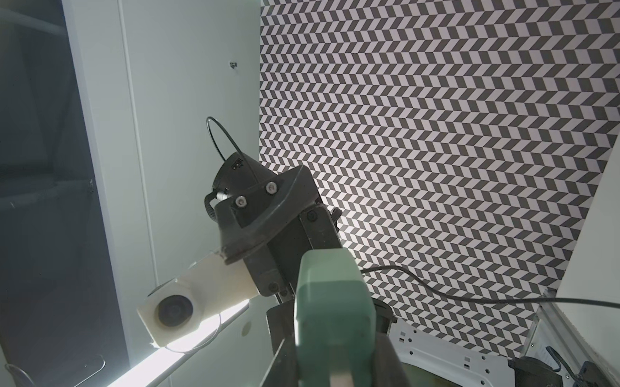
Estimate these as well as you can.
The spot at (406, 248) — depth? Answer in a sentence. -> The range from the camera to the spot at (406, 248) is 68 centimeters.
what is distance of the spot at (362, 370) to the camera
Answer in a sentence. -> The spot at (362, 370) is at a depth of 7 centimeters.
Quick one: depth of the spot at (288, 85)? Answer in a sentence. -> The camera depth at the spot at (288, 85) is 76 centimeters.
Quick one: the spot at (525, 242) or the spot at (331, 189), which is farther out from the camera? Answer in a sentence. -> Out of the spot at (331, 189) and the spot at (525, 242), the one further from the camera is the spot at (331, 189).
